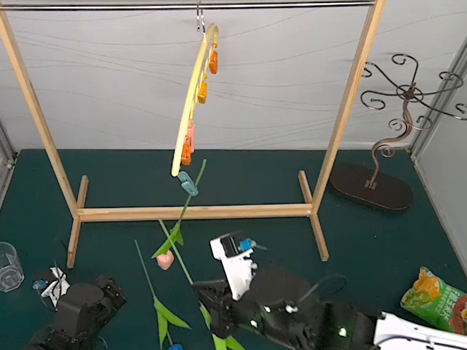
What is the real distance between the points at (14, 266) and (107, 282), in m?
0.340
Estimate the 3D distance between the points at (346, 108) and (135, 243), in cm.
56.9
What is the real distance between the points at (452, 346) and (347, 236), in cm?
58.9
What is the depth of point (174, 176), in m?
0.690
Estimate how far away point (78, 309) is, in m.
0.620
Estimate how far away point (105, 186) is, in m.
1.167
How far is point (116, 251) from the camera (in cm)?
102.9
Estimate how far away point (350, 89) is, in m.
0.791
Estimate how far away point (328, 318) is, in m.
0.553
